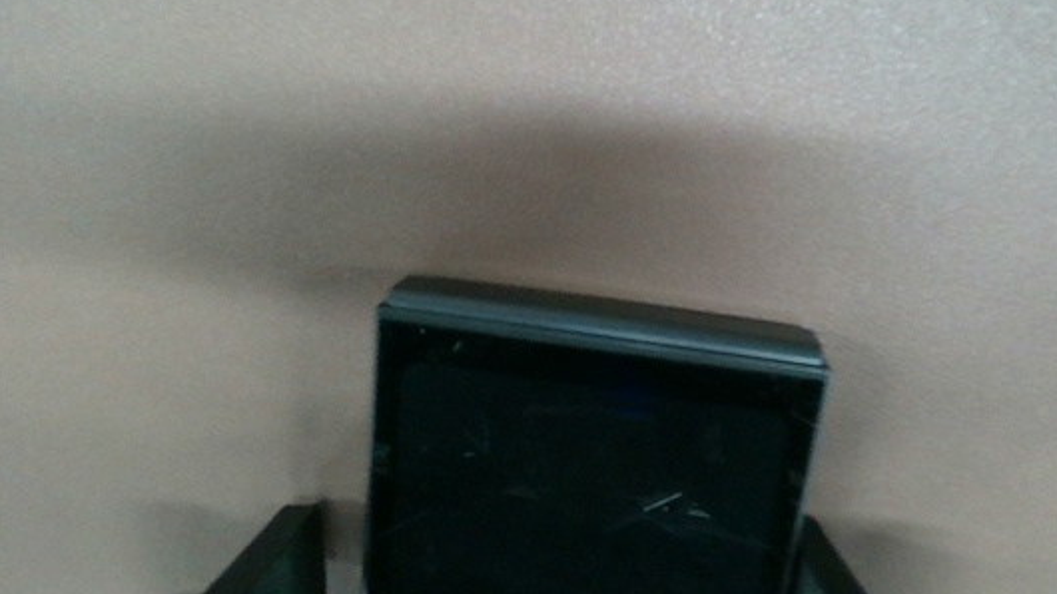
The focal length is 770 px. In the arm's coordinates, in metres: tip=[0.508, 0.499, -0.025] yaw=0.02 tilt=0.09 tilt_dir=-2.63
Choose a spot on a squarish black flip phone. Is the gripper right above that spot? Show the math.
Squarish black flip phone: at (585, 507)
Spot straight below the gripper: (556, 527)
Offset right in the picture: about 0.010 m
Offset up in the picture: about 0.022 m
Picture right, in the arm's axes = (cos(yaw), sin(yaw)) = (cos(0.02), sin(0.02)) = (1.000, 0.020)
Picture up, in the arm's axes = (-sin(yaw), cos(yaw)) = (-0.020, 1.000)
Move = offset right * picture right + offset up * picture up = 0.010 * (1.000, 0.020) + 0.022 * (-0.020, 1.000) = (0.010, 0.022) m
Target = tip + move = (0.508, 0.499) + (0.010, 0.022) = (0.518, 0.521) m
Distance to move = sqrt(0.010^2 + 0.022^2) = 0.024 m
Lined up (within 0.02 m)? 0.024 >= 0.02, so no
